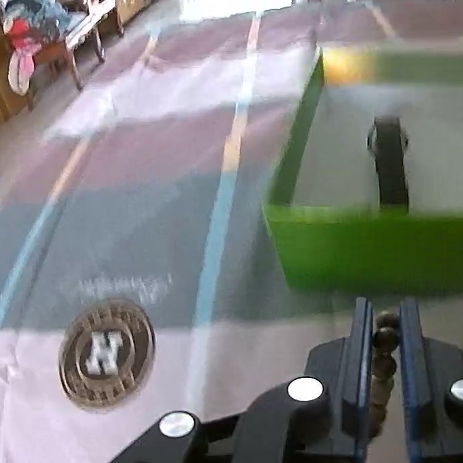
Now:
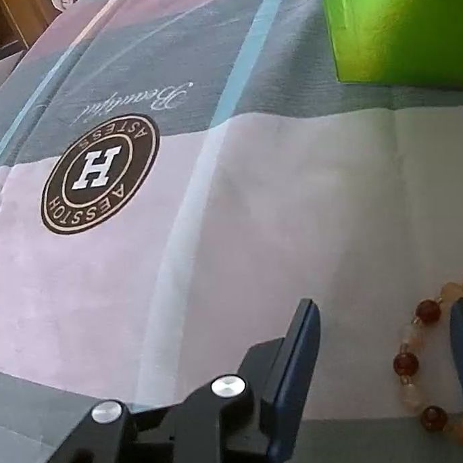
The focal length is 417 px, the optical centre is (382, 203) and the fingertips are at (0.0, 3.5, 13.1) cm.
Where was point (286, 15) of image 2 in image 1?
[240, 205]
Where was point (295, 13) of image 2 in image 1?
[248, 203]
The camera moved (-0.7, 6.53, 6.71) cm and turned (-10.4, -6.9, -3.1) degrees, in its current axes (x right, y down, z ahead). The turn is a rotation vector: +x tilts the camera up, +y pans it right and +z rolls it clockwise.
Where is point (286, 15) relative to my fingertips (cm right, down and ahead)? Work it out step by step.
Same point in image 1: (240, 205)
Lens distortion: too large to triangulate
Depth ≈ 25.3 cm
Right of the camera ≈ -6.5 cm
Down from the camera ≈ -12.5 cm
From the fingertips = (right, down, depth) − fingertips = (-6.5, -12.5, 25.3) − (0.0, 3.5, 13.1) = (-6.5, -16.0, 12.2) cm
Is that point where the fingertips would close? no
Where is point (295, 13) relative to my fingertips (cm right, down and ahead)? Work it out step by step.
Same point in image 1: (248, 203)
Lens distortion: too large to triangulate
Depth ≈ 25.4 cm
Right of the camera ≈ -5.9 cm
Down from the camera ≈ -12.7 cm
From the fingertips = (right, down, depth) − fingertips = (-5.9, -12.7, 25.4) − (0.0, 3.5, 13.1) = (-5.9, -16.2, 12.3) cm
Is that point where the fingertips would close? no
